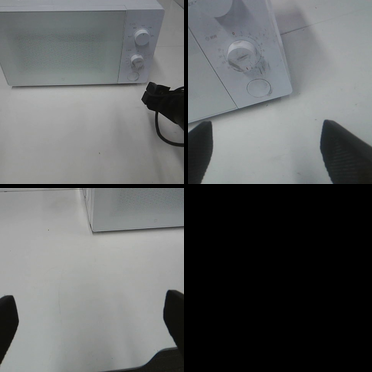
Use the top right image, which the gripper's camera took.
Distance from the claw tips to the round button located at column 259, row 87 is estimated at 17cm.
